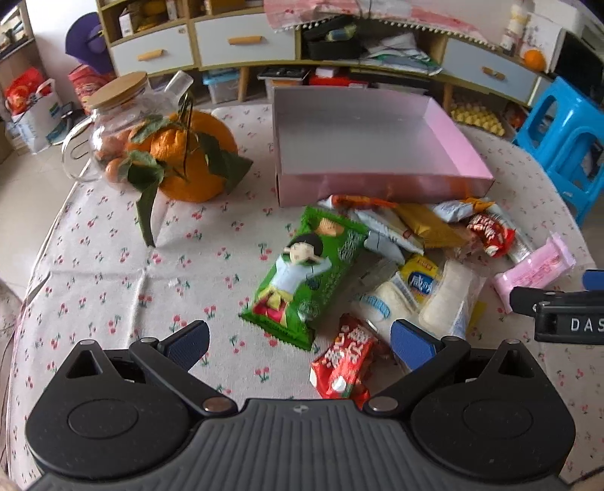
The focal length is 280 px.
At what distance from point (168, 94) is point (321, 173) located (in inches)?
9.46

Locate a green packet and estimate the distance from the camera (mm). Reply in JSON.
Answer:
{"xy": [302, 272], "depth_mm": 195}

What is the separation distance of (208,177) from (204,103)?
3.389 feet

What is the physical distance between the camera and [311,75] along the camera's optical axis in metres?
0.926

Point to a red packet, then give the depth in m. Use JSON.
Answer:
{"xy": [345, 362], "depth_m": 0.173}

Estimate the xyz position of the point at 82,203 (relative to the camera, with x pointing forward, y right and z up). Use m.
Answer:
(0.298, -0.299, 0.075)

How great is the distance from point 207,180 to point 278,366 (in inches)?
6.95

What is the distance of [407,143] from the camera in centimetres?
35.3

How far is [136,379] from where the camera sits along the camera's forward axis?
3.10 inches

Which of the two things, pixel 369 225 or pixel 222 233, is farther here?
pixel 222 233

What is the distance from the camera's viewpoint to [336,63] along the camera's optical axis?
83.9cm

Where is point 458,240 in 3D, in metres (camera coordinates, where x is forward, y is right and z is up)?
(0.216, 0.138, 0.015)

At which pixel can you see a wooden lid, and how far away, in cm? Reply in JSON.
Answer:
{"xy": [117, 90], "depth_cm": 22.4}

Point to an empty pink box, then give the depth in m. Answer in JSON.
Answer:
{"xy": [377, 177], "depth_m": 0.254}

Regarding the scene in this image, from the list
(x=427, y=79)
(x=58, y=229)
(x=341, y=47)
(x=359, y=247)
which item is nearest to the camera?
(x=359, y=247)

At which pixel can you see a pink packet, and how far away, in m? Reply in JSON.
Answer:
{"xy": [536, 268], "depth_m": 0.200}

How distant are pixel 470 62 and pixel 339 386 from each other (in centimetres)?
118.3

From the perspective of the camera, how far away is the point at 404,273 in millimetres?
225

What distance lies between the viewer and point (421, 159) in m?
0.336

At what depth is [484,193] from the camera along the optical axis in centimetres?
28.1

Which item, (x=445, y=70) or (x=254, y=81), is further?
(x=254, y=81)

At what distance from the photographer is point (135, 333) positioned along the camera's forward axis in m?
0.211
